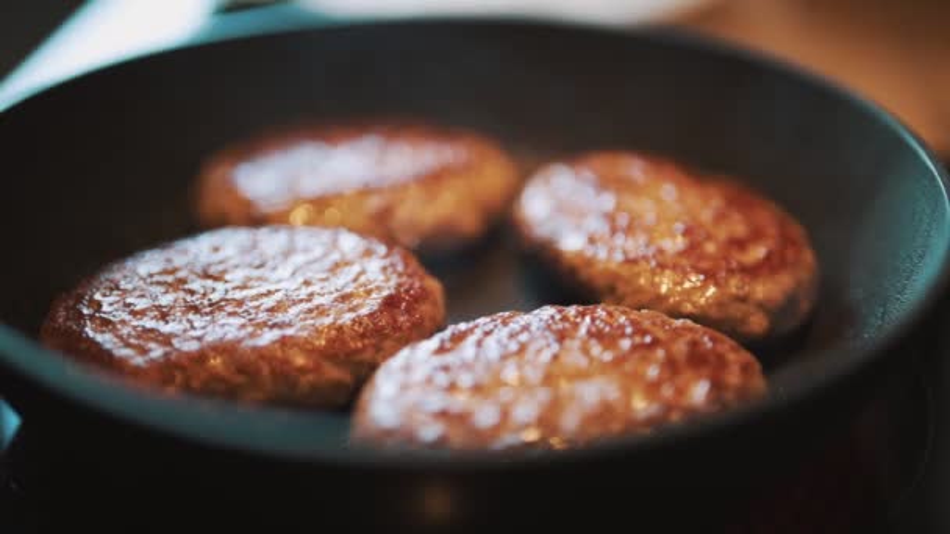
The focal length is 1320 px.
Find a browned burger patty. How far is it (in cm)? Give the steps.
Pixel: (553, 380)
Edges: (357, 405), (757, 361)
Size in the image = √((757 − 357)² + (405 − 361)²) = 402 px
True size ≈ 9.5 cm
Distance from the camera = focal length × true size / size in the image = 1320 × 9.5 / 402 = 31.2 cm
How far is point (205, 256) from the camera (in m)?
0.381
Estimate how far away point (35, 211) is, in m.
0.400
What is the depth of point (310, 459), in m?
0.254
